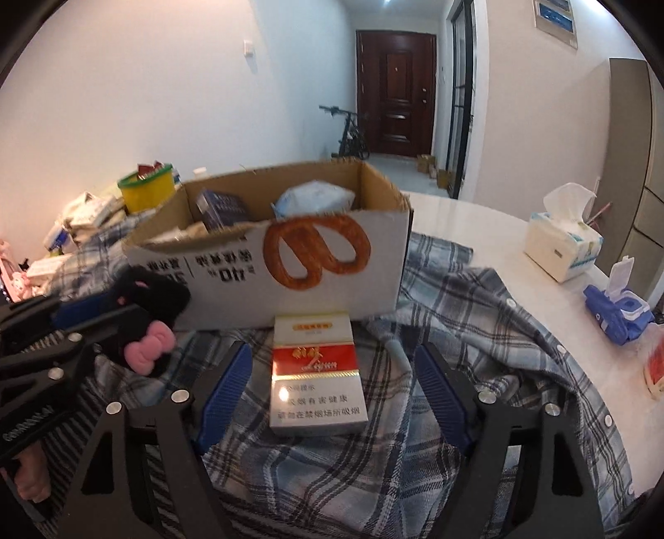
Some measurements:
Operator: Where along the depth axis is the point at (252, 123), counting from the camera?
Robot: About 1.163 meters
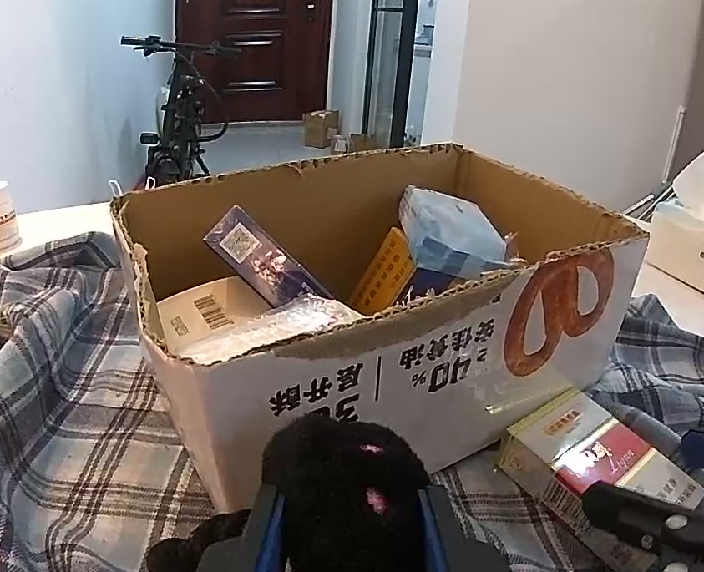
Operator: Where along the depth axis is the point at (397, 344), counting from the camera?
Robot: About 0.155 meters
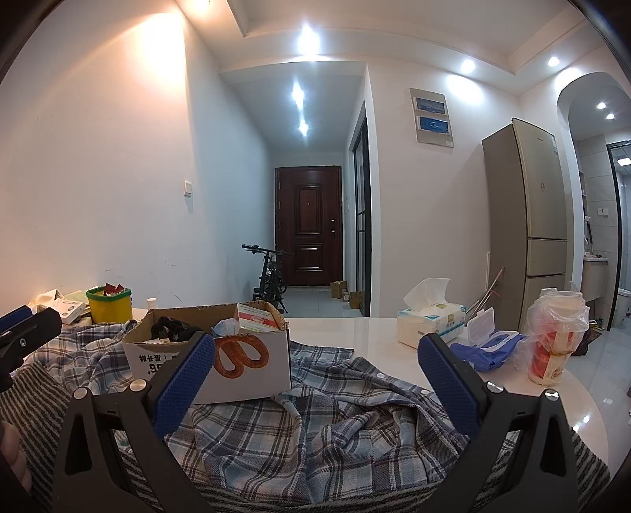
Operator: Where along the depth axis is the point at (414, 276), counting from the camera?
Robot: About 1.612 meters
